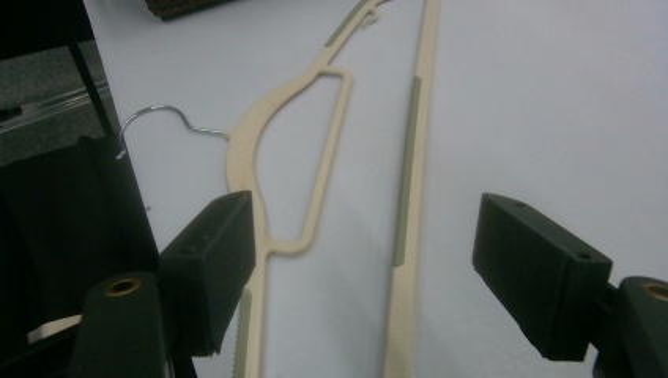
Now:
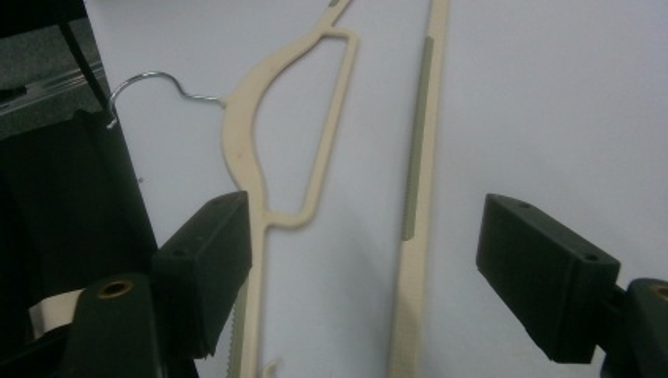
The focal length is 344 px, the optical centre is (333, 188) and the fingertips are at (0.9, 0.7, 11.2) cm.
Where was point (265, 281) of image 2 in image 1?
[267, 307]
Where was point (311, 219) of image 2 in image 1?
[309, 246]
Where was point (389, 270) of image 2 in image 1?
[381, 298]
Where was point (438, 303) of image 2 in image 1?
[427, 324]
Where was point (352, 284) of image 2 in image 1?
[347, 308]
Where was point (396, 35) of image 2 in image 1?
[386, 74]
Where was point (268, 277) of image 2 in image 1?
[269, 303]
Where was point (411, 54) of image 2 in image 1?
[401, 92]
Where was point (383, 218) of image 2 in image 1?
[376, 245]
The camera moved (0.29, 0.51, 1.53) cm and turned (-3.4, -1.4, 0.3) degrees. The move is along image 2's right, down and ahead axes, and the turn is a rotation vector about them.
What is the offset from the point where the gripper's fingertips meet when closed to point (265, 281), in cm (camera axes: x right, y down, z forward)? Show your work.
Match in image 1: (267, 307)
Lens distortion: small
Corrected for the turn = (267, 307) rotated by (3.4, 1.4, -0.3) degrees = (277, 284)
Parallax in x = 277 − 265 = 12 px
Pixels from centre = 277 − 333 = -56 px
Depth = (focal length × move right − pixels from centre × move ahead) ÷ parallax = (344 × 0.29 − (-56) × 1.53) ÷ 12 = (99.76 − (-85.68)) ÷ 12 = 185.44 ÷ 12 = 15.5 cm
Right of the camera = (x − centre x) × depth ÷ focal length = (265 − 333) × 15.5 ÷ 344 = -3.1 cm
Down from the camera = (y − centre y) × depth ÷ focal length = (281 − 188) × 15.5 ÷ 344 = 4.2 cm
Offset = (right, down, depth) − fingertips = (-3.1, 4.2, 15.5) − (0.9, 0.7, 11.2) = (-4.0, 3.5, 4.3) cm
Is that point where the fingertips would close? no
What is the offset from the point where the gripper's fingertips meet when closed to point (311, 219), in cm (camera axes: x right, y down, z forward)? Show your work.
Match in image 1: (309, 246)
Lens distortion: small
Corrected for the turn = (309, 246) rotated by (3.4, 1.4, -0.3) degrees = (318, 225)
Parallax in x = 318 − 311 = 7 px, too small to triangulate
Depth by eye ≈ 17.9 cm
Right of the camera = (x − centre x) × depth ÷ focal length = (311 − 333) × 17.9 ÷ 344 = -1.1 cm
Down from the camera = (y − centre y) × depth ÷ focal length = (219 − 188) × 17.9 ÷ 344 = 1.6 cm
Offset = (right, down, depth) − fingertips = (-1.1, 1.6, 17.9) − (0.9, 0.7, 11.2) = (-2.0, 0.9, 6.7) cm
Is that point where the fingertips would close? no
